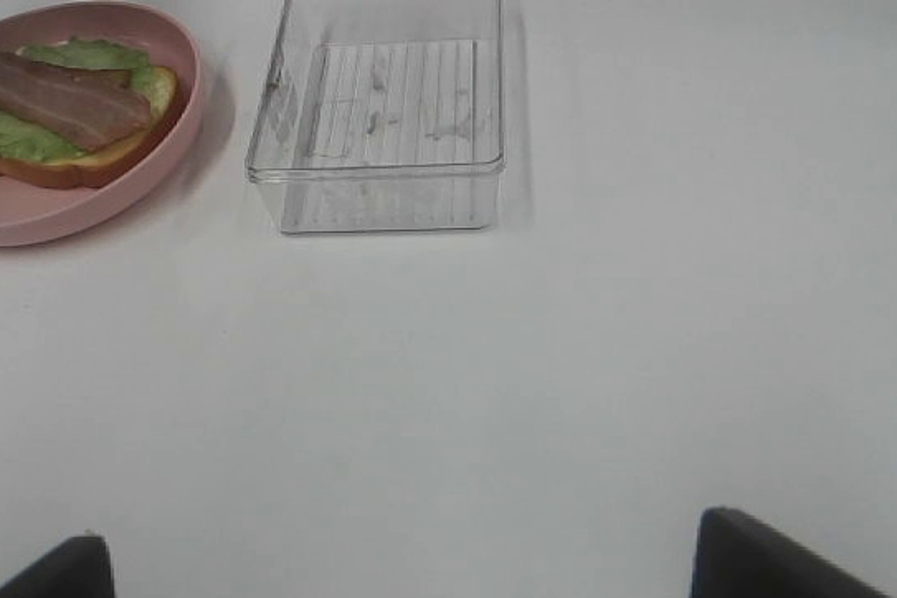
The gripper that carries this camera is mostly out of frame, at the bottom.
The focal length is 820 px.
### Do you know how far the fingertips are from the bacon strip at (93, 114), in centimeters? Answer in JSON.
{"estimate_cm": 42.8}

